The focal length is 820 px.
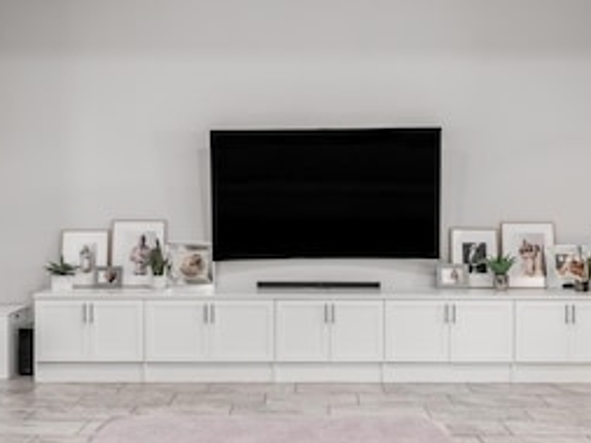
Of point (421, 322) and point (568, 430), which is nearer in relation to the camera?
point (568, 430)

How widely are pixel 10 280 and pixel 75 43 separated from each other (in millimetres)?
1820

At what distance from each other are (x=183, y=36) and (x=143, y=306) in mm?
1996

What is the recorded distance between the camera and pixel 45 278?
20.3ft

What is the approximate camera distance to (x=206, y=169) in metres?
6.09

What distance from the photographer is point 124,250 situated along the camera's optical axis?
241 inches

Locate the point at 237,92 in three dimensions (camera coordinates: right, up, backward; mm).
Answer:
(-421, 966, -6055)

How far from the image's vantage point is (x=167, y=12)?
6.06 m

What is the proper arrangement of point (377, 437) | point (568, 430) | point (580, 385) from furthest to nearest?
point (580, 385), point (568, 430), point (377, 437)

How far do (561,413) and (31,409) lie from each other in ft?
10.3

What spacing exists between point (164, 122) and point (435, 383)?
8.91 ft

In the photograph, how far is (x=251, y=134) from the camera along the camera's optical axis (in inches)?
231

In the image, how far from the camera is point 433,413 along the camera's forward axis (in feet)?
15.9

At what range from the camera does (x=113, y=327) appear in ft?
18.7

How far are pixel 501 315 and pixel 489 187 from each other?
100 centimetres

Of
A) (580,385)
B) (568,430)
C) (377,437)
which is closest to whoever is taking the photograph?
(377,437)

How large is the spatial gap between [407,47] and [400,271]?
65.4 inches

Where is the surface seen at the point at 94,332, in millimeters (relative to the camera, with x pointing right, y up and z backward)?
(-1348, -743, -5719)

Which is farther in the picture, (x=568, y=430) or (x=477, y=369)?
(x=477, y=369)

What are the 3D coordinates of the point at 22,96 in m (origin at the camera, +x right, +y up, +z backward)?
(-2.00, 0.93, -6.18)

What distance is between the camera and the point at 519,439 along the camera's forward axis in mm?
4303

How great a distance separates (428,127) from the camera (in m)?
5.97

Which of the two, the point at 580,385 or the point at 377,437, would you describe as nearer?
the point at 377,437
